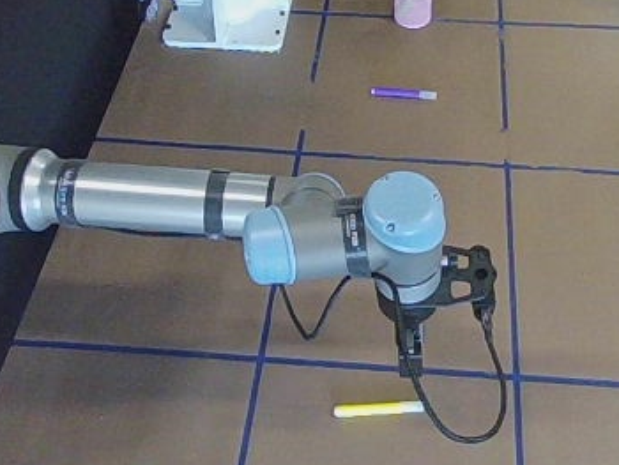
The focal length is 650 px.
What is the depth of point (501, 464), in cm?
93.6
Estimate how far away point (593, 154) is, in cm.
125.4
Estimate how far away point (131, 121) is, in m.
1.299
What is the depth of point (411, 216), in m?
0.596
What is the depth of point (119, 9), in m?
1.545
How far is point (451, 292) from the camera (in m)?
0.721
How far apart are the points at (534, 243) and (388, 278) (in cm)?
57.2
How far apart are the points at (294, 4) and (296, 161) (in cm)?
44.0
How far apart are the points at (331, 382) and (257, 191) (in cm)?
40.0
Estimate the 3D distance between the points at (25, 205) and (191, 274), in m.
0.423
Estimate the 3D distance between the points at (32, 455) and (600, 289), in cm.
90.7
